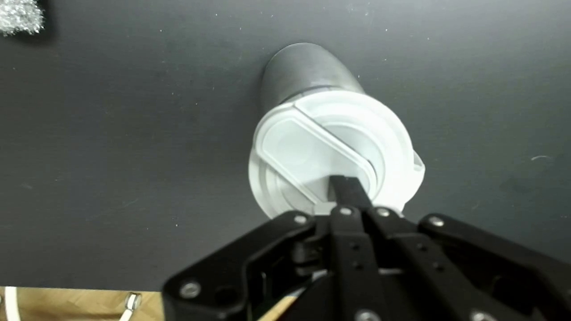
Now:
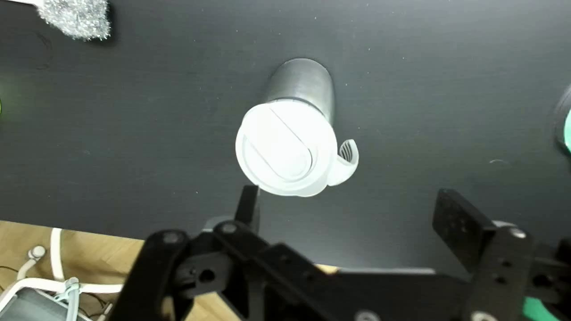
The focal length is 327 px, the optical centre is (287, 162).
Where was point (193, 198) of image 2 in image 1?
[173, 232]
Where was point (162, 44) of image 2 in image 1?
[117, 38]
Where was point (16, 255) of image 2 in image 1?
out of view
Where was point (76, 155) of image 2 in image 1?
[12, 192]
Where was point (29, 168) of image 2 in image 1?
out of view
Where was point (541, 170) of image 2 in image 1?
out of view
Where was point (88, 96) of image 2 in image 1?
[23, 112]
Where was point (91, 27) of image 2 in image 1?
[13, 15]
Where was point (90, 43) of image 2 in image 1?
[18, 41]
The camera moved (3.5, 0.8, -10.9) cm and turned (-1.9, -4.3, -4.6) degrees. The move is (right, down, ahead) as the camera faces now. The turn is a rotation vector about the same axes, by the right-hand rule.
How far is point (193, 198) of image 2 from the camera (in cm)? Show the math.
Same point in image 1: (173, 232)
Lens distortion: small
With the camera's turn undone = (173, 232) rotated by (1.9, 4.3, 4.6) degrees = (196, 211)
Disparity in y = 211 - 198 = 13 px
Pixels from centre = 211 - 162 = 49 px
Depth = (focal length * move down - pixels from centre * move ahead) / disparity = (327 * 0.8 - 49 * (-10.9)) / 13 = (261.6 - (-534.1)) / 13 = 795.7 / 13 = 61.2 cm
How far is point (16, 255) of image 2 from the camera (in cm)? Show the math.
Same point in image 1: out of view, so can't triangulate
Depth ~ 179.9 cm
